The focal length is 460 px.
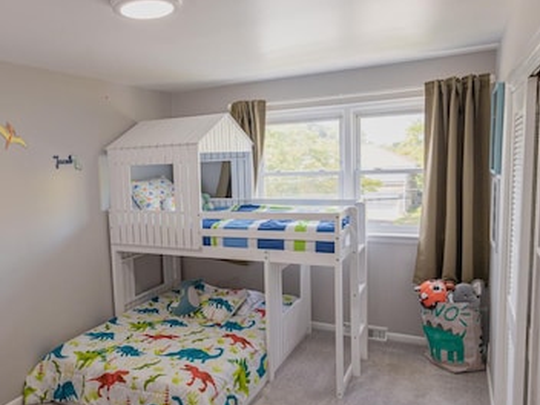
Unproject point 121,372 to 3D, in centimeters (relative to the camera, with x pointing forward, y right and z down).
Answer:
(275, -93, 106)

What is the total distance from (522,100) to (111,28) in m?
1.97

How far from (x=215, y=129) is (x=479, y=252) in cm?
218

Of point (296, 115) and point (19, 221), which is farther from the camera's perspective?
point (296, 115)

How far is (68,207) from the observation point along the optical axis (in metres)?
3.34

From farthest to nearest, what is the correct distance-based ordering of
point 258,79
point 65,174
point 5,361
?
1. point 258,79
2. point 65,174
3. point 5,361

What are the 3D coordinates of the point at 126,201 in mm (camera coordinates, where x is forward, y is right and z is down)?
(3626, -1172, -5)

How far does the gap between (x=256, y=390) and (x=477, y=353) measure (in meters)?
1.64

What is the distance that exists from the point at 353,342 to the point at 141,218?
184cm

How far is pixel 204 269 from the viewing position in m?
4.69

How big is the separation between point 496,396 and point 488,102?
203 centimetres

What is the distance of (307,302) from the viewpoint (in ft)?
13.9

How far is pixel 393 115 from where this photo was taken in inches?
161

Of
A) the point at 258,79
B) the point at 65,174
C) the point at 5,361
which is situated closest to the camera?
the point at 5,361

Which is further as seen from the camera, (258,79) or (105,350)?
(258,79)

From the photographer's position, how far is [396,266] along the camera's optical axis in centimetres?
409

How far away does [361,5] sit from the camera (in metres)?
2.32

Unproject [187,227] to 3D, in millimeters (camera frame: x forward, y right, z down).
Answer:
(3424, -628, 192)

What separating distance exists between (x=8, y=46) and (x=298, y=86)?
241 centimetres

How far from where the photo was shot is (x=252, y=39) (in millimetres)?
2760

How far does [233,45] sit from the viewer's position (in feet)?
9.41

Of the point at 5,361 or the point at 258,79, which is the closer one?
the point at 5,361

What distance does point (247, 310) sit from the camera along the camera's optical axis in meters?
3.84
